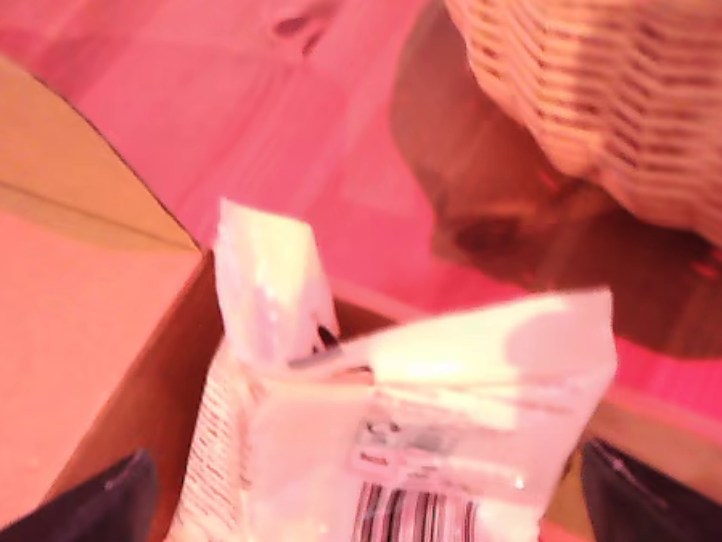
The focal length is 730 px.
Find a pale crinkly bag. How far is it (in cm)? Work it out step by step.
Pixel: (367, 509)
Edge pixels: (198, 420), (547, 502)
Apparent size = √((547 - 198)² + (502 - 420)²) = 359 px
True size ≈ 8.7 cm
Distance from the camera = focal length × true size / apparent size = 730 × 8.7 / 359 = 17.7 cm
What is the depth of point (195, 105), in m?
0.332
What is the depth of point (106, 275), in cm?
21.7
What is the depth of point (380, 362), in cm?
14.7
